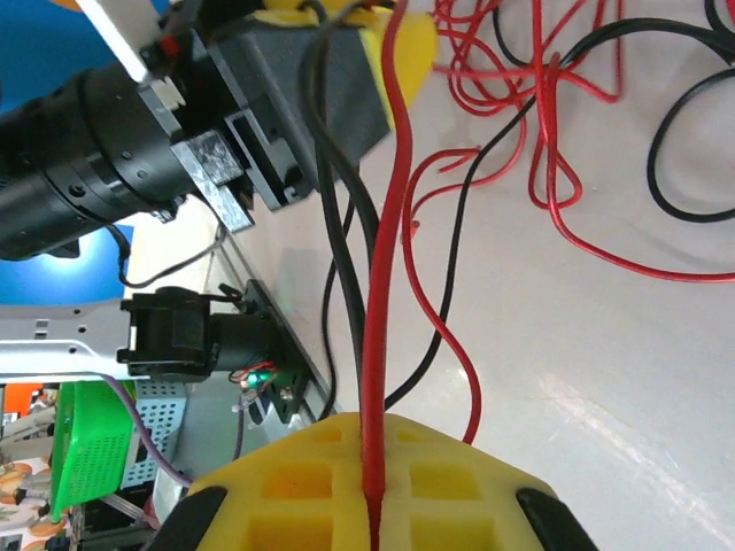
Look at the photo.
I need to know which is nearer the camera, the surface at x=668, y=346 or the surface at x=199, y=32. The surface at x=199, y=32 is nearer the lens.
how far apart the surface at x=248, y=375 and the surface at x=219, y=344 They're about 5 cm apart.
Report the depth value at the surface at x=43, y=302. 65 cm.
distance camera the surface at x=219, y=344 Approximately 45 cm.
